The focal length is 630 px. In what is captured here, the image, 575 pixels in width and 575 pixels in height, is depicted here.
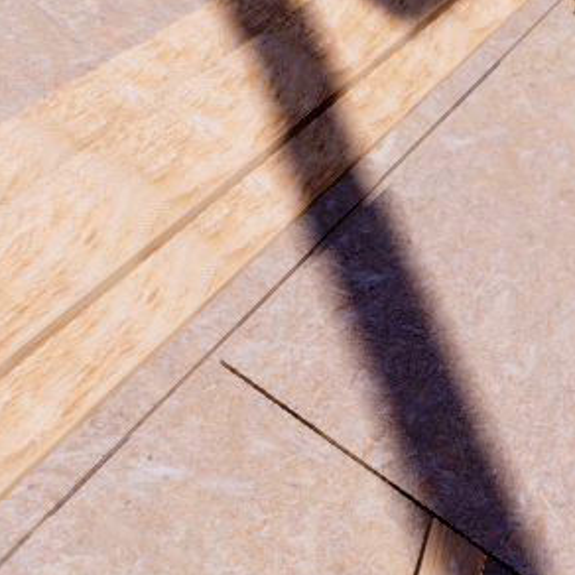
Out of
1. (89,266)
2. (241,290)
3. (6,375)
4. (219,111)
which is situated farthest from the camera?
(219,111)

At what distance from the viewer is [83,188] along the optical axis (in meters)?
1.63

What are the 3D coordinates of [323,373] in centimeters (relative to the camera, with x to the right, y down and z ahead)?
(9, 21, 149)

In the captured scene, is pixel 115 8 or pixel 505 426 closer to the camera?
pixel 505 426

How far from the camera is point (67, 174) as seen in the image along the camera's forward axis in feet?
5.41

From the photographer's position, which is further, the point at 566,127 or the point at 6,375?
the point at 566,127

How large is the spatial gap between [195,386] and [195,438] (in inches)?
4.9

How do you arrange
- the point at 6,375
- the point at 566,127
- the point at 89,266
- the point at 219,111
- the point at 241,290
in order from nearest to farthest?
1. the point at 6,375
2. the point at 89,266
3. the point at 241,290
4. the point at 219,111
5. the point at 566,127

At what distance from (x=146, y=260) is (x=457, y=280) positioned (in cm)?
79

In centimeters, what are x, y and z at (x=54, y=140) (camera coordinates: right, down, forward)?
(-55, -34, 178)

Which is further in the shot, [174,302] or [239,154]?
[239,154]

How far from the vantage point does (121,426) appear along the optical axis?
4.70 ft

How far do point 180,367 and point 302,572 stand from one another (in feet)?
1.78

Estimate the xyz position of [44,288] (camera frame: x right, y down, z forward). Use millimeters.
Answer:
(-491, 16, 1480)

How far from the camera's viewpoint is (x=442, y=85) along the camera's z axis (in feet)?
7.17

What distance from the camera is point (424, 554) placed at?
4.28ft

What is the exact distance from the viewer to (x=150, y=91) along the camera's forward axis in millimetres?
1920

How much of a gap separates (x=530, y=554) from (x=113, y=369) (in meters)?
1.02

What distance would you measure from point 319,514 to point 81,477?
0.49 m

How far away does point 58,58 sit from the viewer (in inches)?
78.0

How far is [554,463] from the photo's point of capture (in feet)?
4.66

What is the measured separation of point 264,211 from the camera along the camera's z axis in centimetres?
175

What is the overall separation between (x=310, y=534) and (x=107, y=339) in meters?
0.62
